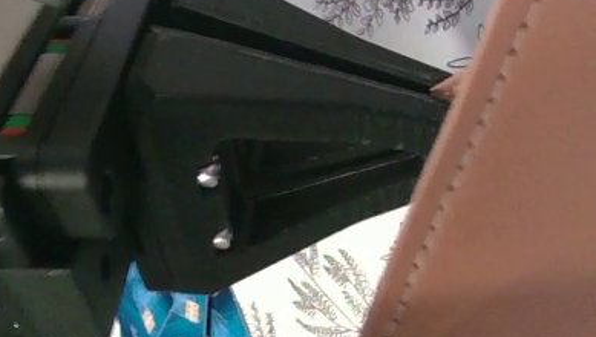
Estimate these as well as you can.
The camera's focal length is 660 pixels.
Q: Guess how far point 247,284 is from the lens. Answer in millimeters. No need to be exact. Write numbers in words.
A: two hundred forty-eight millimetres
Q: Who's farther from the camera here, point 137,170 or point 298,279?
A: point 298,279
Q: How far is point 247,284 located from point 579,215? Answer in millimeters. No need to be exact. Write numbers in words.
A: one hundred eighty millimetres
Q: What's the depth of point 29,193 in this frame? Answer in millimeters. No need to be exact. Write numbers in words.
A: one hundred twelve millimetres
